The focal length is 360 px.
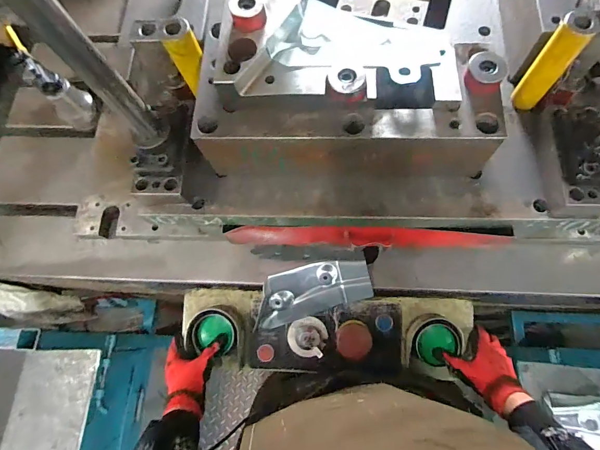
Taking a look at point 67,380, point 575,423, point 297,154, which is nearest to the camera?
point 297,154

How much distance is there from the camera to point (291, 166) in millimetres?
515

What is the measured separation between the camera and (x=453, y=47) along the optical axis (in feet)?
1.454

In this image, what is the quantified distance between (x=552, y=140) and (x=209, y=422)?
77.4cm

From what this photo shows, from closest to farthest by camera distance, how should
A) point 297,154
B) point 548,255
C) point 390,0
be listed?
point 297,154 → point 548,255 → point 390,0

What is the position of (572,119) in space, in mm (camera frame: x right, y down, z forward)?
(349, -136, 434)

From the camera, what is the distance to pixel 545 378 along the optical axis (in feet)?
2.937

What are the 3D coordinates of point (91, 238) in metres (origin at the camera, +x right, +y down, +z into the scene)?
(-0.372, 0.024, 0.669)

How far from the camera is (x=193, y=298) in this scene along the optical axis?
64.5cm

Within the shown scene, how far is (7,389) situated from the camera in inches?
49.79

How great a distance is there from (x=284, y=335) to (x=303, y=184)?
0.892ft

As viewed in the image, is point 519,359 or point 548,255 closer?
point 548,255

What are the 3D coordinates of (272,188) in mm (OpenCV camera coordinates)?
(-39, -53, 524)

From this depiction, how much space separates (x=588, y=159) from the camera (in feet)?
1.385

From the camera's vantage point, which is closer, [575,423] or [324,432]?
[324,432]

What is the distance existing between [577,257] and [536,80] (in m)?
0.316

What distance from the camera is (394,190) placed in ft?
1.677

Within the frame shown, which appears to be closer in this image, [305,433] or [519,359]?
[305,433]

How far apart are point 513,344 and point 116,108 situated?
105.3 cm

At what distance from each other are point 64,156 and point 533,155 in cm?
92.2

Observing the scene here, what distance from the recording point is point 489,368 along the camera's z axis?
1.647 ft

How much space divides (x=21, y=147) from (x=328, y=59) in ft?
2.442

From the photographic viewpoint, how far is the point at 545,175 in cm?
47.6
